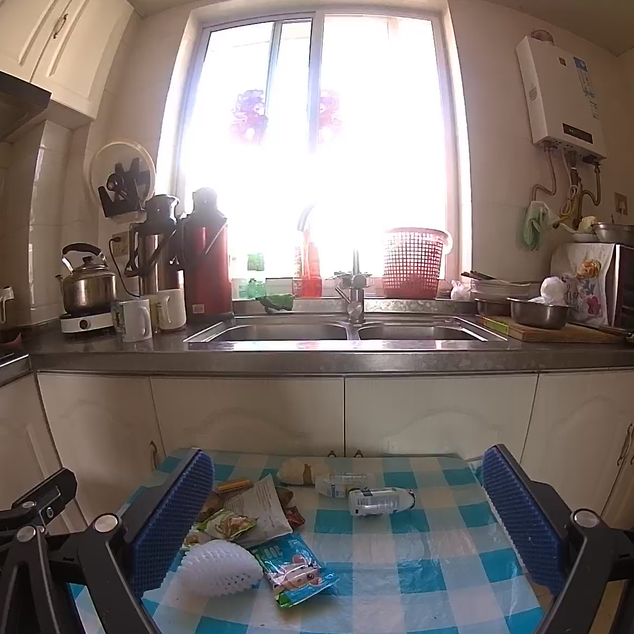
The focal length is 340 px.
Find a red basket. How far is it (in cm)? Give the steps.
Position in the image: (413, 250)
Edge pixels: (384, 262), (441, 264)
Apparent size = √((441 - 384)² + (264 - 262)²) = 57 px
Real size ≈ 18.3 cm
Distance = focal length · real size / apparent size = 340 · 18.3 / 57 = 109.2 cm
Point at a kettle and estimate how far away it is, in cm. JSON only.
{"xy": [89, 291], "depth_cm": 77.9}
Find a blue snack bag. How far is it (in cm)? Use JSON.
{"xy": [295, 575], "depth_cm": 33.1}
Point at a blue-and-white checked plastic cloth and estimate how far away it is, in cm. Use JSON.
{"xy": [431, 609], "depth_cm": 29.0}
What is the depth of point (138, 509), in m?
0.071
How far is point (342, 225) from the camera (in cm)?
114.1
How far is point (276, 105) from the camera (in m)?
1.043
